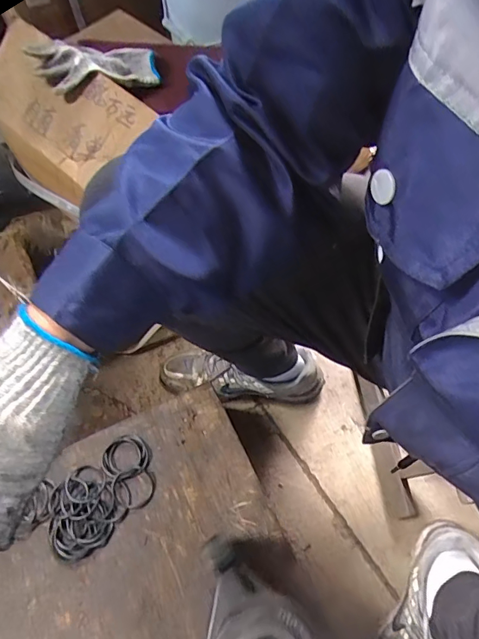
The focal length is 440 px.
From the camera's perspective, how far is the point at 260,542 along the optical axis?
536mm

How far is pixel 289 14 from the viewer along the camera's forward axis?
228 mm

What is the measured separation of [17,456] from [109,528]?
1.268 feet

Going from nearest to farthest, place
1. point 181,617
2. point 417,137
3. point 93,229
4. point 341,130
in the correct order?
point 417,137 → point 93,229 → point 341,130 → point 181,617

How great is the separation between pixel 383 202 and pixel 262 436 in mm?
582

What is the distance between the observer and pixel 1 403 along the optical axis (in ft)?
0.696

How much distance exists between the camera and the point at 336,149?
282mm

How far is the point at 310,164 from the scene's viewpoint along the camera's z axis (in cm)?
28.3

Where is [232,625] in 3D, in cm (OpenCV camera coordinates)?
(-0.7, 29.1, 41.4)

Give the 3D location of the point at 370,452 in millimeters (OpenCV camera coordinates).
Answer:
(216, 219, 717)

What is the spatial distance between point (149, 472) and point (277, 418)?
0.252m

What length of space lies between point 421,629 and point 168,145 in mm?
601

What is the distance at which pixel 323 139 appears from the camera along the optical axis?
27.4 centimetres

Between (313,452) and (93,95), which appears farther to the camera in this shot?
(313,452)

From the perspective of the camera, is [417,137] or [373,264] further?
[373,264]

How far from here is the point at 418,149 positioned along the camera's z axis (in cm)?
18.6

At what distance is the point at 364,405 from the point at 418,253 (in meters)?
0.597

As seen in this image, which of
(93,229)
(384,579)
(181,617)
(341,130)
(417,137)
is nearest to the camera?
(417,137)

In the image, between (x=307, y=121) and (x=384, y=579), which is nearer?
(x=307, y=121)

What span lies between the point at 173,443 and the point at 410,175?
19.53 inches

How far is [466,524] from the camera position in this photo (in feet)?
2.166

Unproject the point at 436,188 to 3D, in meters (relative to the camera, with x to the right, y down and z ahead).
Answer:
(0.085, -0.057, 0.189)

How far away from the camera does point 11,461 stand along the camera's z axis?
21.7 cm
